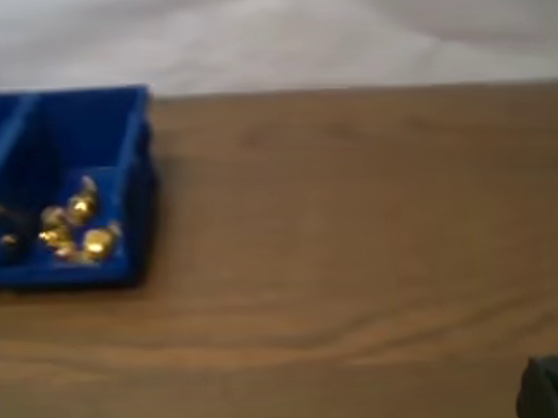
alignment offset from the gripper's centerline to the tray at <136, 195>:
Left: 10 centimetres and down: 13 centimetres
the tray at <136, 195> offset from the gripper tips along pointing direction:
28 centimetres
